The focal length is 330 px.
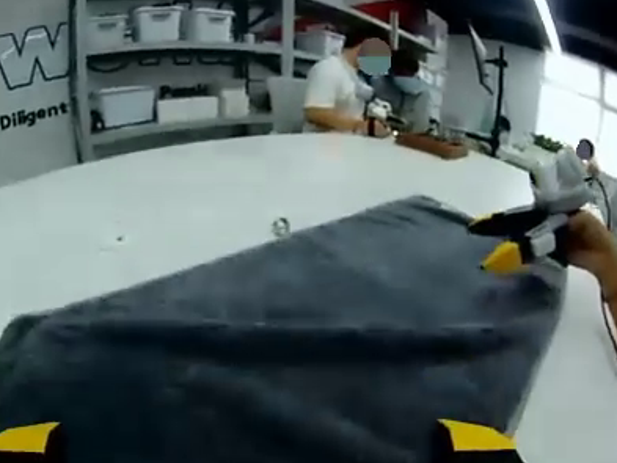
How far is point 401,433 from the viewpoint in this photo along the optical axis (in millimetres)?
174

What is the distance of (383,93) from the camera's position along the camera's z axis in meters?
2.013

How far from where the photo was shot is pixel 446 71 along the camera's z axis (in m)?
4.619

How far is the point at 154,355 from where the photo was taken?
205 millimetres

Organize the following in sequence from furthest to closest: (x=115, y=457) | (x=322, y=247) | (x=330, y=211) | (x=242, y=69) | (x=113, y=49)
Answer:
(x=242, y=69) > (x=113, y=49) > (x=330, y=211) > (x=322, y=247) > (x=115, y=457)

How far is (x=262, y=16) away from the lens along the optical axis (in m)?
2.763

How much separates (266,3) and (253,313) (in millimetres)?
3394

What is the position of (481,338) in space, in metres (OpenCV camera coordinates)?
(0.162, 0.089, 0.265)

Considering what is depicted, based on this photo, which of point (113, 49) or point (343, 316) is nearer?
point (343, 316)

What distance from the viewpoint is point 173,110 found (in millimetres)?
2121

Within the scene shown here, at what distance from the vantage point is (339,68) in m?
1.512

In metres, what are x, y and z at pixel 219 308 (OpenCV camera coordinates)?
(-0.074, 0.063, 0.264)

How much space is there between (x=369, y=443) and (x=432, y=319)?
148 mm

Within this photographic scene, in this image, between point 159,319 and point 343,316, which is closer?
point 159,319

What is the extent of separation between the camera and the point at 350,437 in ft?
0.555

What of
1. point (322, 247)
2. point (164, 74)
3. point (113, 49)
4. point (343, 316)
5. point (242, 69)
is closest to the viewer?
point (343, 316)

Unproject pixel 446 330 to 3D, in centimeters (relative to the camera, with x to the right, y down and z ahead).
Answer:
(12.5, 8.1, 26.7)

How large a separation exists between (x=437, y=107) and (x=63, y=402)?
548.4cm

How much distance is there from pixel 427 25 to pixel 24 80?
16.473ft

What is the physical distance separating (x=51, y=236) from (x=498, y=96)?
7.565 ft

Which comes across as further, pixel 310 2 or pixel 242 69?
pixel 242 69

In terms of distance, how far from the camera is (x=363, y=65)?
62.95 inches

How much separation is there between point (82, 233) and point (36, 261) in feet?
0.278
